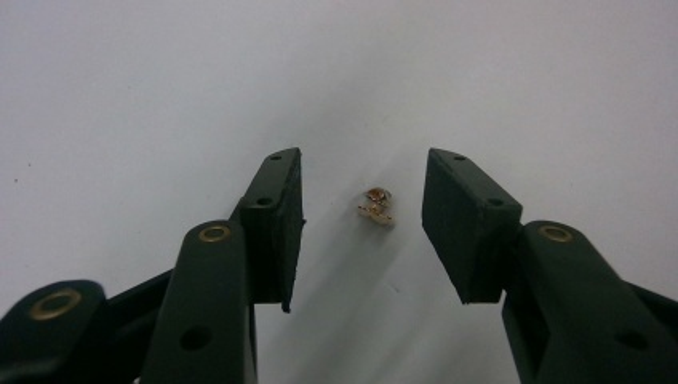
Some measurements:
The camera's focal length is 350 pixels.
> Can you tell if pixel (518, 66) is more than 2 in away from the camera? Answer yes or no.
Yes
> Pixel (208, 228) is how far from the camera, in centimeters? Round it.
About 7 cm
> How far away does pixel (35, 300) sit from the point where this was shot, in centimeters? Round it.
About 6 cm
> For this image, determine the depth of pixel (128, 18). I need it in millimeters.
About 152 mm
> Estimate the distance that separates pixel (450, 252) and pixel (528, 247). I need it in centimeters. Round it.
About 2 cm
